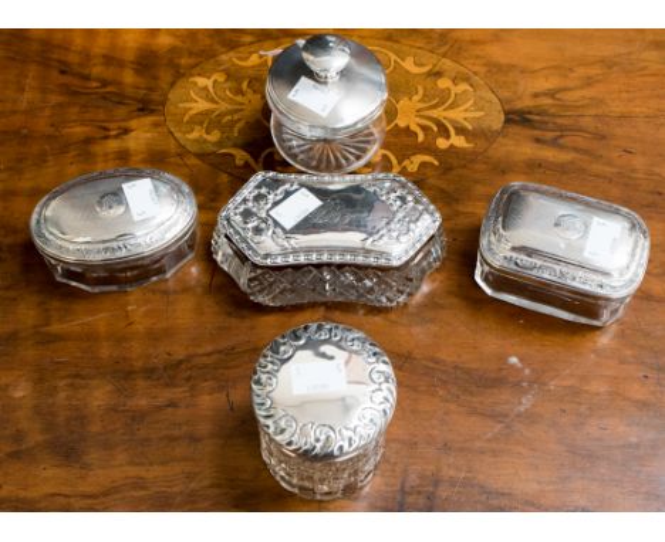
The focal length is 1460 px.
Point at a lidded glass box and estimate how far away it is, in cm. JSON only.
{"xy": [328, 237], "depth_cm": 81.1}
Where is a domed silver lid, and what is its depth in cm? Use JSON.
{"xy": [112, 216], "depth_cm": 82.0}
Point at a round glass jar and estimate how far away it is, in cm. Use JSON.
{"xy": [323, 409], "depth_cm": 72.5}
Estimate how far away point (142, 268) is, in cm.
82.6
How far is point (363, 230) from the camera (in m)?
0.81
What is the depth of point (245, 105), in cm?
92.1
